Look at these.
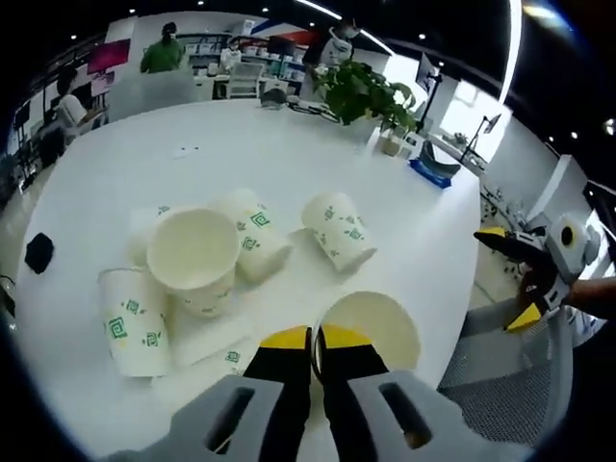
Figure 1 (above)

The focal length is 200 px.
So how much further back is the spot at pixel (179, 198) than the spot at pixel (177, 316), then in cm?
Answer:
~10.7 cm
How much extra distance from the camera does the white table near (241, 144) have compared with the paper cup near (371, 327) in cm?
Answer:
~30.8 cm
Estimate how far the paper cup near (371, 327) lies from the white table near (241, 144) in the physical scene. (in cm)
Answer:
~45.7 cm
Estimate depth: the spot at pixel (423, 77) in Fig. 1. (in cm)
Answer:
~132.9 cm
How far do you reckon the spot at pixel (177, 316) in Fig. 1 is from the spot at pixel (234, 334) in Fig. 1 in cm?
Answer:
~6.0 cm
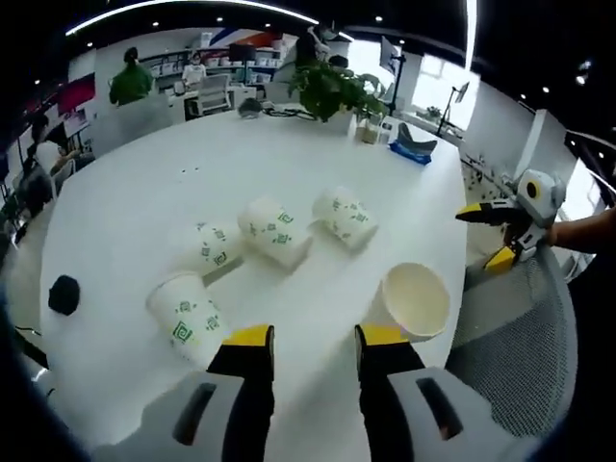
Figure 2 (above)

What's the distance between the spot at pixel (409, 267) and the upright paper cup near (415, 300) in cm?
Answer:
~3.4 cm
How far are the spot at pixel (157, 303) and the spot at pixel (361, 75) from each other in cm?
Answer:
~86.6 cm
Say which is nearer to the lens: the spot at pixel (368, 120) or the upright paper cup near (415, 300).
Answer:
The upright paper cup near (415, 300)
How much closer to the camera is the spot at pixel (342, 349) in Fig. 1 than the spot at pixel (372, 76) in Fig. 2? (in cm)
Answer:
51.0 cm
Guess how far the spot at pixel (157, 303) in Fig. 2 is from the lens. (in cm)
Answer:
~13.0 cm
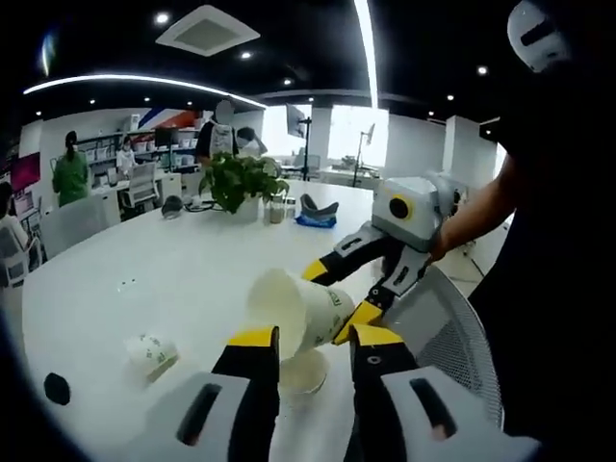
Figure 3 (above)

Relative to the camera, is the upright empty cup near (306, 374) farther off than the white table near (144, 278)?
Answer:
No
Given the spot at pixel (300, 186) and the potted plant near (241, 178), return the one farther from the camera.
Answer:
The spot at pixel (300, 186)
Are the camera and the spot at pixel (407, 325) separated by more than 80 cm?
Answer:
No
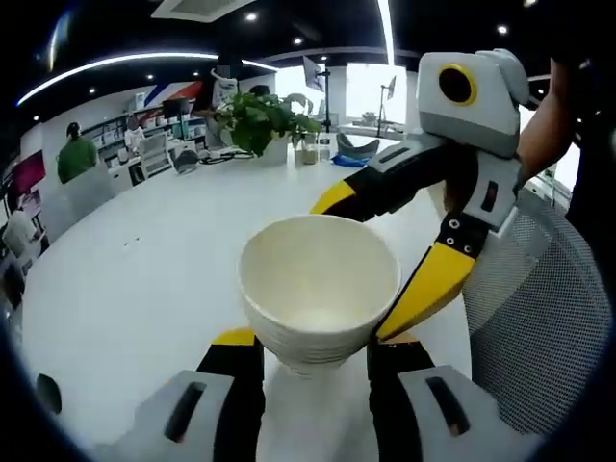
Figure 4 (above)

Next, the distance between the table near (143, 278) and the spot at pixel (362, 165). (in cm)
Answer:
~71.4 cm
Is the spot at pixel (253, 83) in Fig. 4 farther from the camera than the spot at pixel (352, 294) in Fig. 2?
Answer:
Yes
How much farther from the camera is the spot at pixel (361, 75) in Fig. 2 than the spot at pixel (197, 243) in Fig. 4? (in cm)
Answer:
28.0 cm
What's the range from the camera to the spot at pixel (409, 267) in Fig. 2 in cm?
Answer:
~16.6 cm
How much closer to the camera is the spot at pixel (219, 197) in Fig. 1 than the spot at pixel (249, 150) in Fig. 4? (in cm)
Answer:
48.2 cm
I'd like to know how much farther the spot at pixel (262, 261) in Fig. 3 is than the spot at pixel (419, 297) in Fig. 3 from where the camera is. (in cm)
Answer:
~25.6 cm
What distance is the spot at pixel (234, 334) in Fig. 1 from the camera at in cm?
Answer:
~16.0 cm
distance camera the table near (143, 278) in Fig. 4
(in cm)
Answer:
~23.2 cm
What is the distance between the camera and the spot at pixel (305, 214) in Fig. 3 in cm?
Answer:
~87.1 cm
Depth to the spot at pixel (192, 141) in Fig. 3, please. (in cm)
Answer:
~488.5 cm
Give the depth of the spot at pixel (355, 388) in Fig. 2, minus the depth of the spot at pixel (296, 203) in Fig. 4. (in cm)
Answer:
-28.5 cm
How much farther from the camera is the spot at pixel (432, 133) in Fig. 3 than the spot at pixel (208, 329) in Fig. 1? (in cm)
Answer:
435.3 cm
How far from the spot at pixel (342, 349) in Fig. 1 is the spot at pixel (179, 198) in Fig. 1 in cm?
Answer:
~29.9 cm
